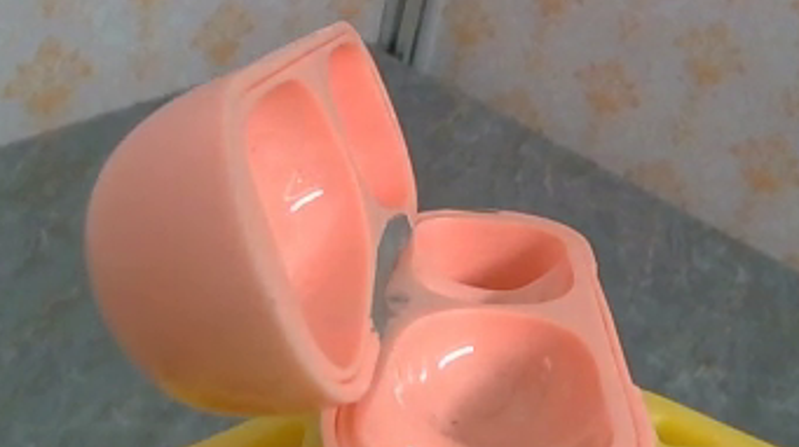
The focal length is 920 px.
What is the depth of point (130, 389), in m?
0.415
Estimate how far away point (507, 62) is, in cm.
80.7
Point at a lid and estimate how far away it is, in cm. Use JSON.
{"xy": [228, 230], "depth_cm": 5.8}
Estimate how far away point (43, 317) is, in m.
0.441
